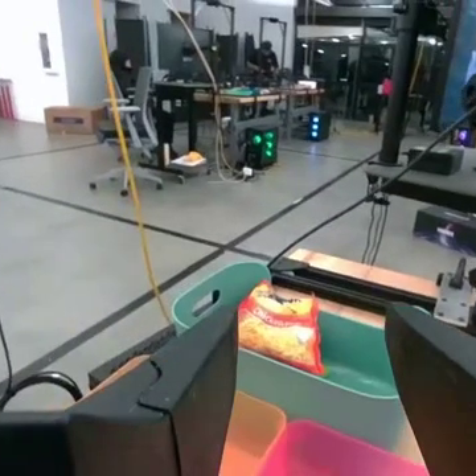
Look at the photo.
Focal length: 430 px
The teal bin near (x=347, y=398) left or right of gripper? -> right
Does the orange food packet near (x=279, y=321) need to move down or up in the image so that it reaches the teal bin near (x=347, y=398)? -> down
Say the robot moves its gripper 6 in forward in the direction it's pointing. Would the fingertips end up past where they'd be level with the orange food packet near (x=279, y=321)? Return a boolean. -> false
